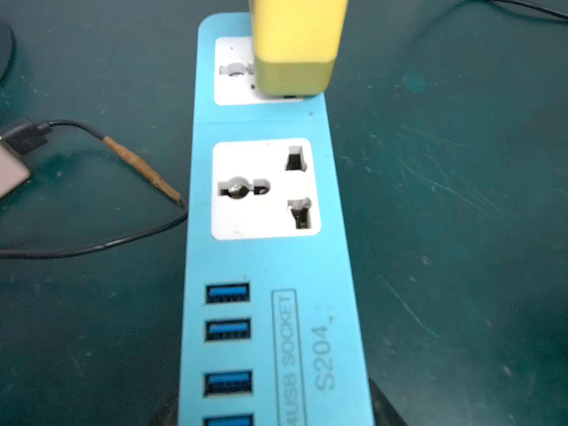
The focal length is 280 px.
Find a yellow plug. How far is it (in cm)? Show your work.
Pixel: (298, 46)
Edge pixels: (252, 43), (339, 43)
Apparent size = 339 - 252 = 87 px
True size ≈ 2.5 cm
Depth = focal length · true size / apparent size = 280 · 2.5 / 87 = 8.0 cm
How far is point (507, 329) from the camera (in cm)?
10.9
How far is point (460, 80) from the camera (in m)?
0.162
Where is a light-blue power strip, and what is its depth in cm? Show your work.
Pixel: (270, 268)
Edge pixels: (186, 252), (348, 252)
Apparent size = 348 - 186 = 162 px
True size ≈ 4.6 cm
Depth = focal length · true size / apparent size = 280 · 4.6 / 162 = 8.0 cm
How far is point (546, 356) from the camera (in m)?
0.106
